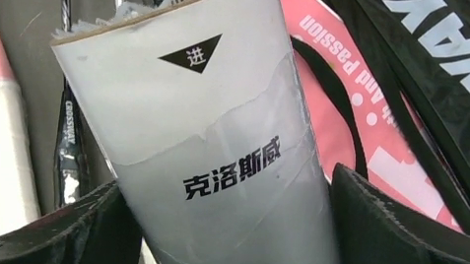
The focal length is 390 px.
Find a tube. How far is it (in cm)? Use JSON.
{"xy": [225, 161], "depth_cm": 9.5}
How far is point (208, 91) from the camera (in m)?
0.09
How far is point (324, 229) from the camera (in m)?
0.12
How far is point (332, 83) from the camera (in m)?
0.34
